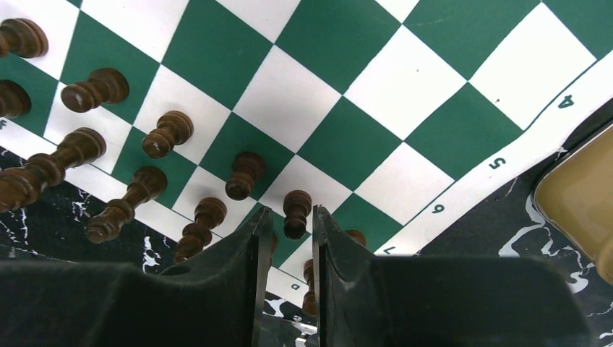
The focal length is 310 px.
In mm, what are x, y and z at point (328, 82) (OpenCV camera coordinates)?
(10, -41, 138)

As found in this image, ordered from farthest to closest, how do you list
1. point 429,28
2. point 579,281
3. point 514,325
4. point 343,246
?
point 579,281
point 429,28
point 343,246
point 514,325

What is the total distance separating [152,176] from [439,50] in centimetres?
14.9

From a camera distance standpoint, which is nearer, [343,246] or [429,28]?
[343,246]

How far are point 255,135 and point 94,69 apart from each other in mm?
79

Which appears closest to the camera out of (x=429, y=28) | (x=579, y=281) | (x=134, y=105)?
(x=429, y=28)

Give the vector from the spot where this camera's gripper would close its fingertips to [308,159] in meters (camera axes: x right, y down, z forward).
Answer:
(0.009, -0.026, 0.009)

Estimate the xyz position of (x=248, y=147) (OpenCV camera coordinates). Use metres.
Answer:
(-0.029, -0.015, 0.157)

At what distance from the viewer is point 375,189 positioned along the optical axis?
0.164 m

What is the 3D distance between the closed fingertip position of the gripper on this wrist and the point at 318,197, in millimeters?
25

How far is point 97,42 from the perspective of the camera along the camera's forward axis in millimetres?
136

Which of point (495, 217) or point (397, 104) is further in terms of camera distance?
point (495, 217)

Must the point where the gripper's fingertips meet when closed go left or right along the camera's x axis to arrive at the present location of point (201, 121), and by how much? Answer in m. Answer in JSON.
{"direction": "left", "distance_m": 0.043}

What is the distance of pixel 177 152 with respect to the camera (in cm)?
16.2

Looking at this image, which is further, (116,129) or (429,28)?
(116,129)

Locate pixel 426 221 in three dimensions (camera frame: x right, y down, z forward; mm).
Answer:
(66, 25, 172)

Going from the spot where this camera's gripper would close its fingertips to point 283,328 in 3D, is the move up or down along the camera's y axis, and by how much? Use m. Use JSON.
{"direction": "down", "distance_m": 0.096}

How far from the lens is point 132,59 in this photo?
0.456ft

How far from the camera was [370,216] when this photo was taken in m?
0.173

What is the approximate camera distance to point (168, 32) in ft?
0.434

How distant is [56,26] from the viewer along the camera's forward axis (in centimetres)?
13.4

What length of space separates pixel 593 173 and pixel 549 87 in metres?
0.042

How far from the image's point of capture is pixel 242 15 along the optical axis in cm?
12.7

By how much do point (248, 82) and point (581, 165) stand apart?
15.5 centimetres

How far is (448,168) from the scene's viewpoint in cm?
15.5

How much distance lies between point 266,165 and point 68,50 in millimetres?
103

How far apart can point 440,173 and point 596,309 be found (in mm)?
154
